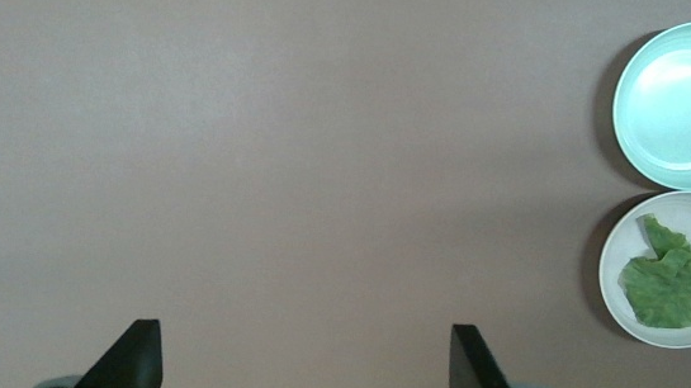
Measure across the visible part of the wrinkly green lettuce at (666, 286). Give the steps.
True span ≈ 11.8 cm
Edges: (651, 326), (685, 237)
Apparent span = sqrt((685 - 651)^2 + (326 - 237)^2) = 95 px
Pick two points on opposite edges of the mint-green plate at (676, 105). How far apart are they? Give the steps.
True span ≈ 19.0 cm
Edges: (676, 27), (676, 188)
Apparent span = 188 - 27 = 161 px
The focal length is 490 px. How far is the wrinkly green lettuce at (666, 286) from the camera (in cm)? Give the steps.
Distance from the camera = focal length * true span / apparent span = 490 * 11.8 / 95 = 60.9 cm
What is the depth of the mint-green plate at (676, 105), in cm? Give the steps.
Distance from the camera = focal length * true span / apparent span = 490 * 19.0 / 161 = 57.8 cm
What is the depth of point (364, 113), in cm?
60.5
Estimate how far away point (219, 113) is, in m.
0.609
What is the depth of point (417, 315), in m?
0.629
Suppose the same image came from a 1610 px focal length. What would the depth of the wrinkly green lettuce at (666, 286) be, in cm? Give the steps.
Distance from the camera = focal length * true span / apparent span = 1610 * 11.8 / 95 = 200.0 cm
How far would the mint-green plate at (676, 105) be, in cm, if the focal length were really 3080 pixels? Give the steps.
Distance from the camera = focal length * true span / apparent span = 3080 * 19.0 / 161 = 363.5 cm
